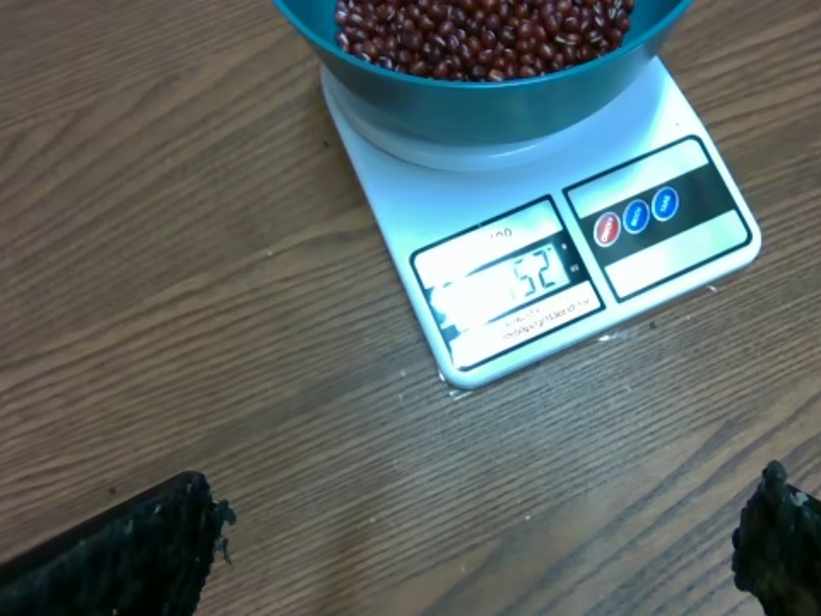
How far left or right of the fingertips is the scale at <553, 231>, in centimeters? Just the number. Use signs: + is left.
-2.8
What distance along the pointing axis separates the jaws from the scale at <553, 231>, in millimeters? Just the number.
160
